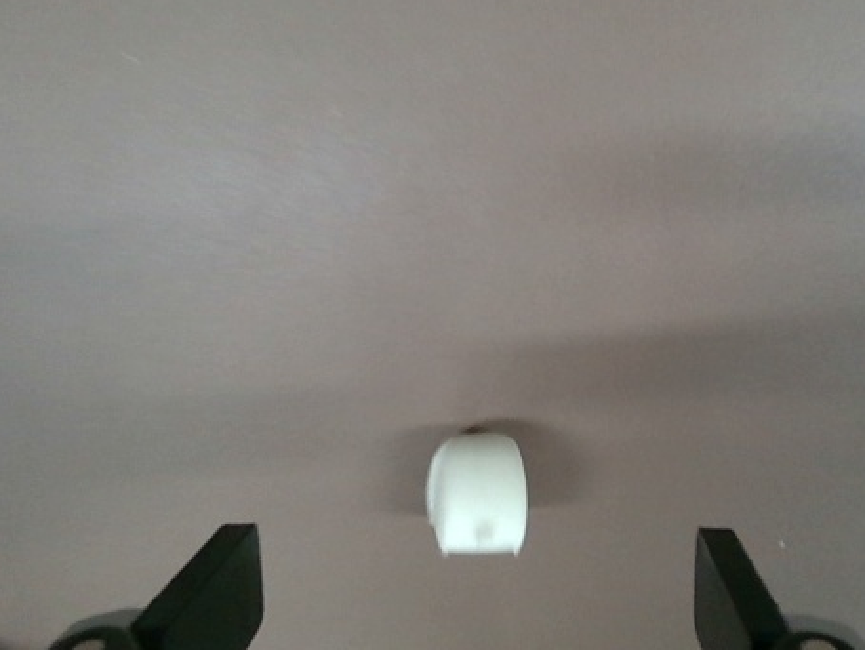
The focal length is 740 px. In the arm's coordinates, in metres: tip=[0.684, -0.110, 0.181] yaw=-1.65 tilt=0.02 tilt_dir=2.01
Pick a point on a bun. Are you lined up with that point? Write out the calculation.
Bun: pixel (475, 494)
Spot straight below the gripper: (508, 392)
Offset right in the image ≈ -0.013 m
Offset up in the image ≈ -0.036 m
Image right, in the arm's axes = (cos(yaw), sin(yaw)) = (cos(-1.65), sin(-1.65)) = (-0.079, -0.997)
Image up, in the arm's axes = (-sin(yaw), cos(yaw)) = (0.997, -0.079)
Move = offset right × image right + offset up × image up = -0.013 × (-0.079, -0.997) + (-0.036) × (0.997, -0.079) = (-0.035, 0.016) m
Goal = tip + move = (0.684, -0.110) + (-0.035, 0.016) = (0.649, -0.094) m
Length of the move = √((-0.035)² + 0.016²) = 0.038 m
Lined up (within 0.02 m)? 0.038 ≥ 0.02, so no
